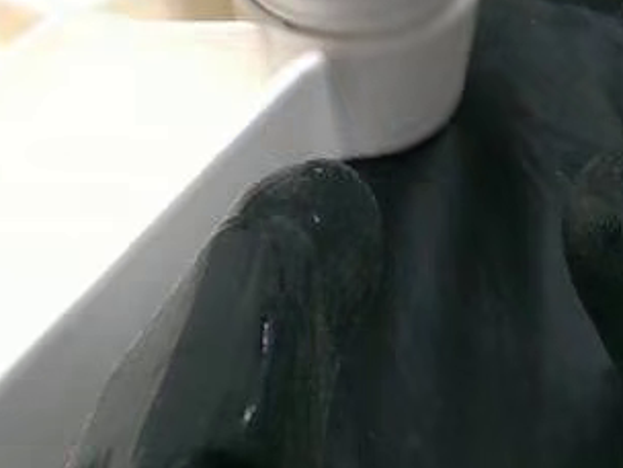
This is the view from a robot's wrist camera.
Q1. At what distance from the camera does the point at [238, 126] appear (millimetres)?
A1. Roughly 147 mm.

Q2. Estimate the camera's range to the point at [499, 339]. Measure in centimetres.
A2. Roughly 16.5 cm.

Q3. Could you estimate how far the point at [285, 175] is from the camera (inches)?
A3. Roughly 3.8 in.

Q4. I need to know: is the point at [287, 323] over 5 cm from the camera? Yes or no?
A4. Yes.

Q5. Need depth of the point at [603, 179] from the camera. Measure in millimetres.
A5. Roughly 85 mm.

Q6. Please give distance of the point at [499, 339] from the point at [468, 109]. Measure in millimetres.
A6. Roughly 65 mm.

